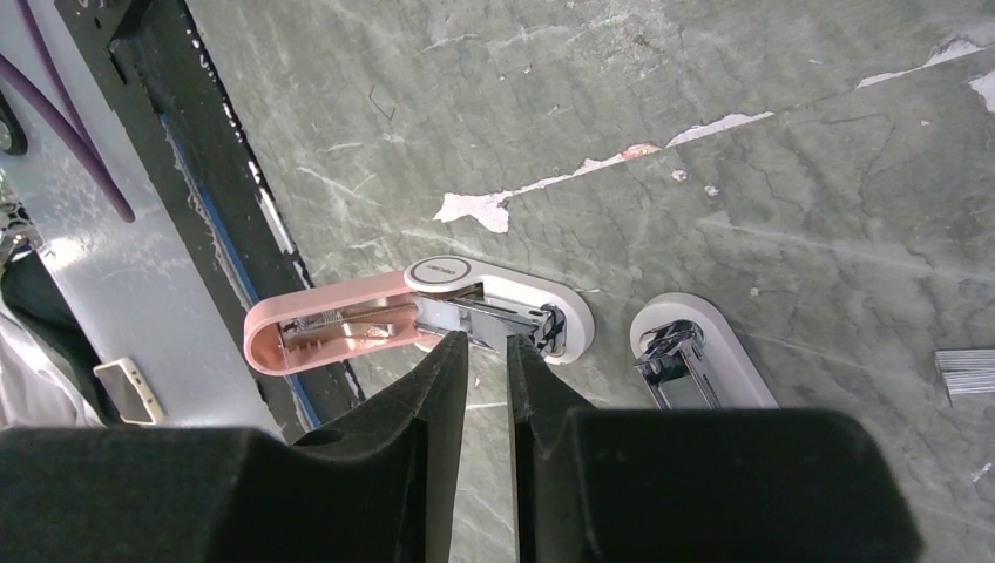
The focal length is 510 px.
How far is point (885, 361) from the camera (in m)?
0.120
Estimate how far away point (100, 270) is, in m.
0.471
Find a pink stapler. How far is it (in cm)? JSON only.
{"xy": [316, 327], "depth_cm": 16.7}
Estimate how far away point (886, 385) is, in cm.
12.2
